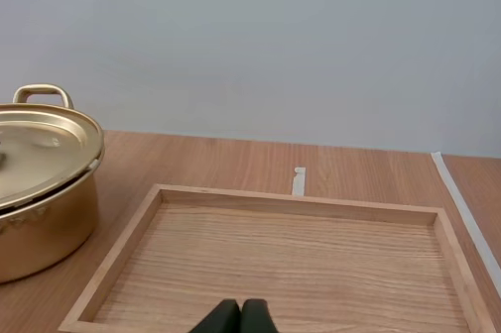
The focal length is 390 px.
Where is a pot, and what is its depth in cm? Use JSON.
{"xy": [31, 188], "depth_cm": 24.5}
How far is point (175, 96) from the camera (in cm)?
44.7
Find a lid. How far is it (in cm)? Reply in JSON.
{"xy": [27, 149], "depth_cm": 28.7}
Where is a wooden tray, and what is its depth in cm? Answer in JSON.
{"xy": [368, 287], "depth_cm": 27.7}
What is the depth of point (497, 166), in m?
0.447
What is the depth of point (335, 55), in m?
0.405
